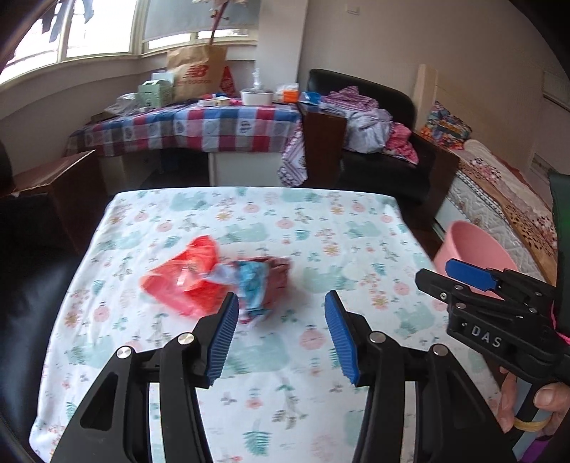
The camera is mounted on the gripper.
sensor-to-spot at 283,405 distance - 14.2 cm
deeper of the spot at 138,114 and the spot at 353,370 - The spot at 138,114
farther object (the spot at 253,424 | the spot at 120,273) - The spot at 120,273
